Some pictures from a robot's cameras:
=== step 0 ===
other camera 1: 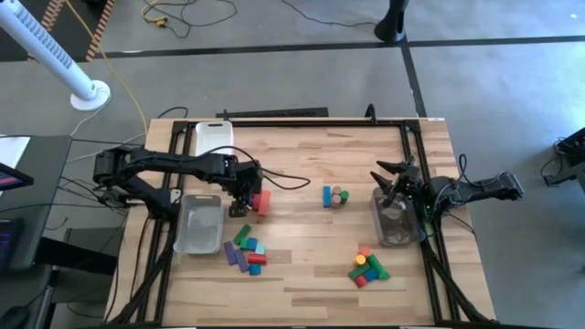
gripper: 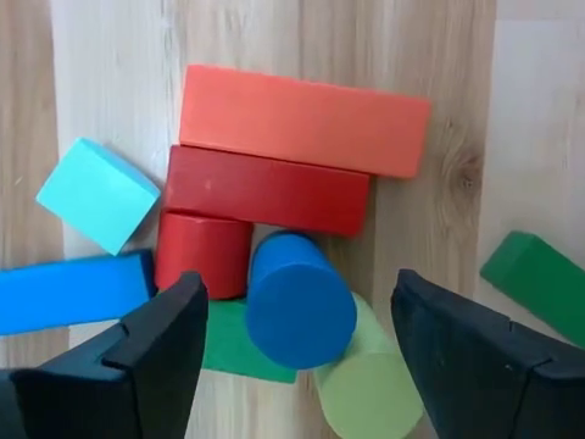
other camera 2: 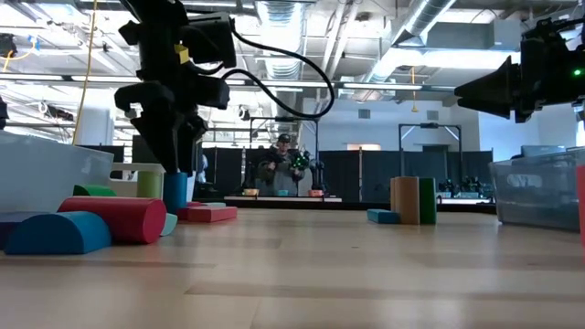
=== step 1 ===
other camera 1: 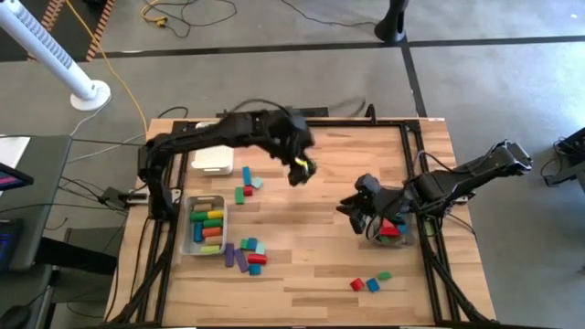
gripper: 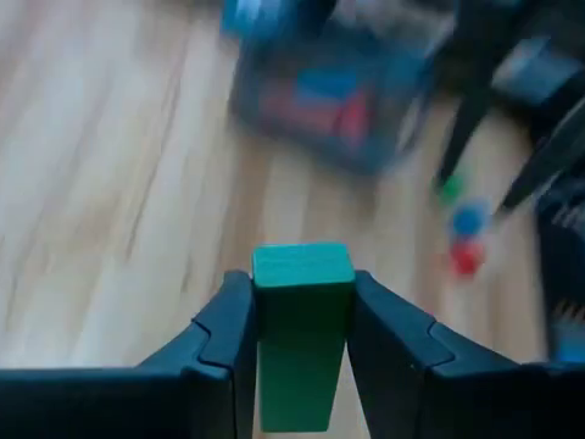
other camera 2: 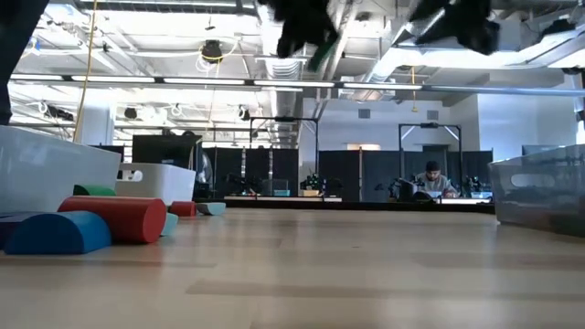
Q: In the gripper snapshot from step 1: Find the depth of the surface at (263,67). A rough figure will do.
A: Looks like 461 mm.
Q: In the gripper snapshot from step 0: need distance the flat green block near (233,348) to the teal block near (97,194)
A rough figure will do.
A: They're about 78 mm apart.
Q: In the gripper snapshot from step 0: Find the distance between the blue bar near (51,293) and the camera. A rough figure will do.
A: 146 mm from the camera.
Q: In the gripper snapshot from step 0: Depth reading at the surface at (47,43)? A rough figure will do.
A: Somewhere near 149 mm.
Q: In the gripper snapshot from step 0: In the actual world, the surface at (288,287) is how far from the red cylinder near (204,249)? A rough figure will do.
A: Approximately 50 mm.
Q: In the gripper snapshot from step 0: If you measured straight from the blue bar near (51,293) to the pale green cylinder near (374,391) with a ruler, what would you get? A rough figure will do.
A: They're about 123 mm apart.
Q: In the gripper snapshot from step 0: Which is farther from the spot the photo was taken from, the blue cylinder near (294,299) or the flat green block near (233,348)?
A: Probably the flat green block.
